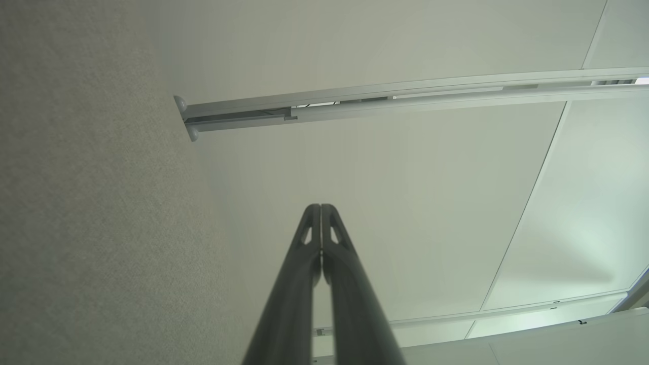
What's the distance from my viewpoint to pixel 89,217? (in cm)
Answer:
I'd say 16.6 cm.
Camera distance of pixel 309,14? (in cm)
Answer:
49.8 cm from the camera.
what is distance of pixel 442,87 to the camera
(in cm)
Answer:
That's 48.9 cm.
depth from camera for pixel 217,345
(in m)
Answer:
That's 0.331 m.
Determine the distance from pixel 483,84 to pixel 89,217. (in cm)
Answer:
Best guess: 60.9 cm.
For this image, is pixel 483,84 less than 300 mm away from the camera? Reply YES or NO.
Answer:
NO
